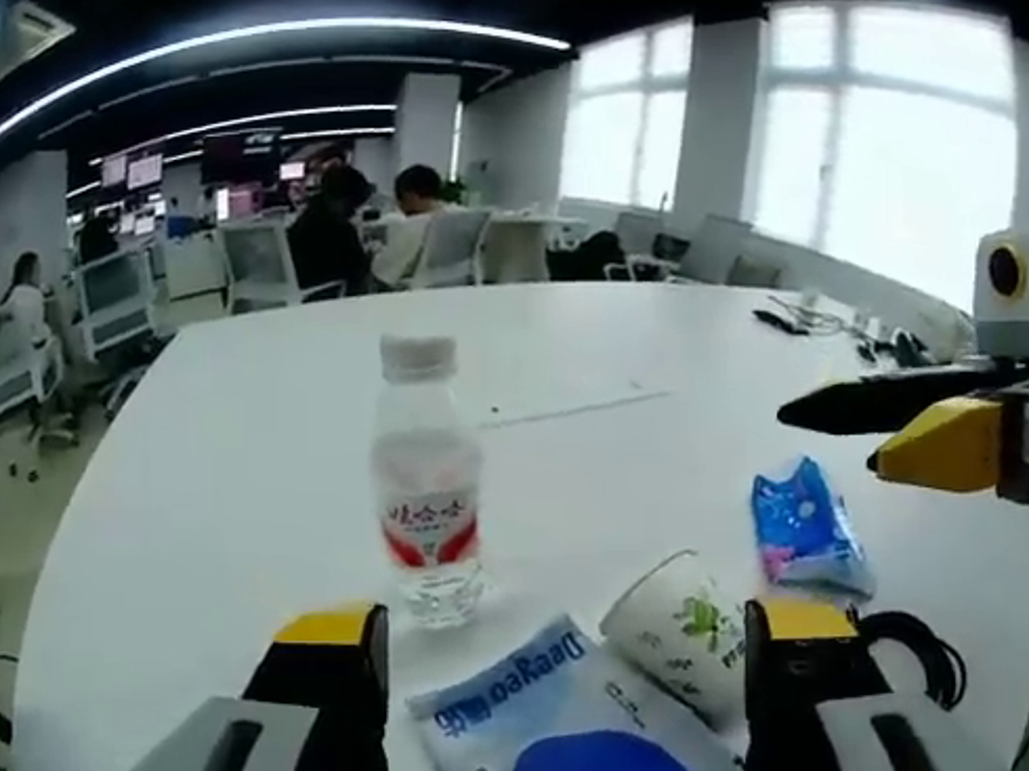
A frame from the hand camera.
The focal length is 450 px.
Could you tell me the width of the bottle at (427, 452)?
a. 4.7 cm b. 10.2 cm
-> a
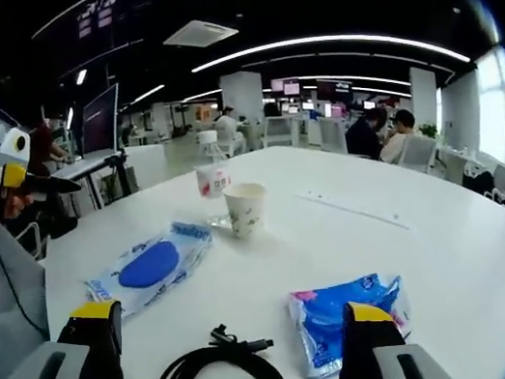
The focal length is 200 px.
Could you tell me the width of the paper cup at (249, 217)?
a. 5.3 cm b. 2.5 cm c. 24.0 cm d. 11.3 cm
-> a
